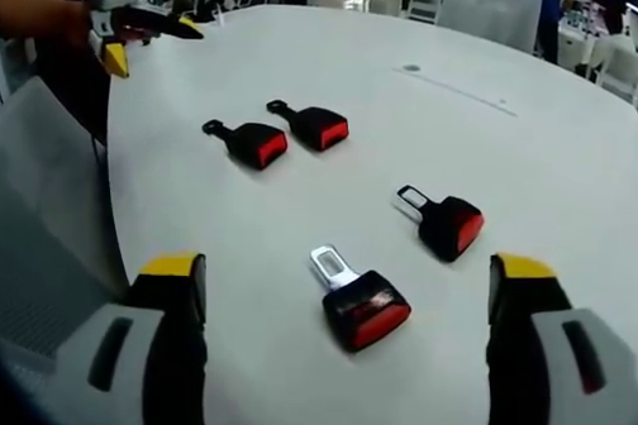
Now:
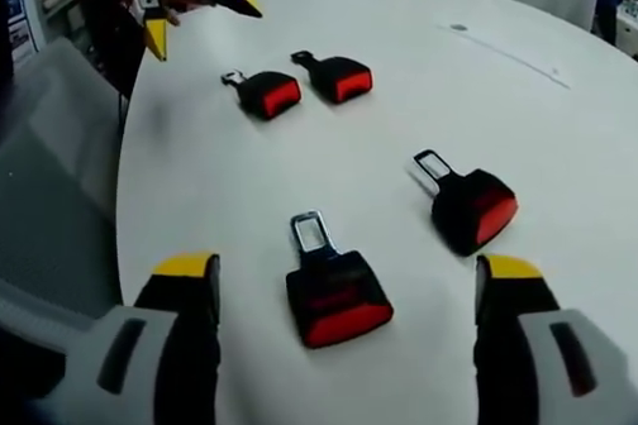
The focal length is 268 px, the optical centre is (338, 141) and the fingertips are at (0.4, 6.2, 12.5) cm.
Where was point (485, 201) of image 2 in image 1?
[460, 219]
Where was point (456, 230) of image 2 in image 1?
[442, 244]
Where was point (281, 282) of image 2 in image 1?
[317, 304]
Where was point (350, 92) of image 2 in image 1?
[331, 141]
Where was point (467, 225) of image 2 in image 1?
[451, 239]
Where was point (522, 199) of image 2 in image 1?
[485, 214]
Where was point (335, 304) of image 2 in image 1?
[370, 311]
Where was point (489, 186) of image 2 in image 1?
[460, 208]
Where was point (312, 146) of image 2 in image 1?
[307, 190]
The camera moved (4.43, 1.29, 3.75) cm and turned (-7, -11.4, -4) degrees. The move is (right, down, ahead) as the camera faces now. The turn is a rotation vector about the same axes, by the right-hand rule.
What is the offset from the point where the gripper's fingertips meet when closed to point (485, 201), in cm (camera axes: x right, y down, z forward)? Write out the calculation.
In image 1: (460, 219)
Lens distortion: significant, but it mostly cancels in the depth
Corrected for the turn = (460, 219) rotated by (7, 11.4, 4) degrees = (521, 202)
Parallax in x = 521 − 485 = 36 px
Pixels from centre = 521 − 338 = 183 px
Depth = (focal length × move right − pixels from centre × move ahead) / parallax = (268 × 4.43 − 183 × 3.75) / 36 = (1187.24 − 686.25) / 36 = 500.99 / 36 = 13.9 cm
Right of the camera ≈ 8.7 cm
Down from the camera ≈ 3.6 cm
From the fingertips = (right, down, depth) − fingertips = (8.7, 3.6, 13.9) − (0.4, 6.2, 12.5) = (8.3, -2.6, 1.4) cm
Between the fingers? no
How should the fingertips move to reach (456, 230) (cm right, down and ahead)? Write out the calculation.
In image 1: (442, 244)
Lens distortion: significant, but it mostly cancels in the depth
Corrected for the turn = (442, 244) rotated by (7, 11.4, 4) degrees = (496, 225)
Parallax in x = 496 − 456 = 40 px
Pixels from centre = 496 − 338 = 158 px
Depth = (focal length × move right − pixels from centre × move ahead) / parallax = (268 × 4.43 − 158 × 3.75) / 40 = (1187.24 − 592.5) / 40 = 594.74 / 40 = 14.9 cm
Right of the camera ≈ 7.4 cm
Down from the camera ≈ 5.6 cm
From the fingertips = (right, down, depth) − fingertips = (7.4, 5.6, 14.9) − (0.4, 6.2, 12.5) = (7.0, -0.6, 2.4) cm
Between the fingers? no
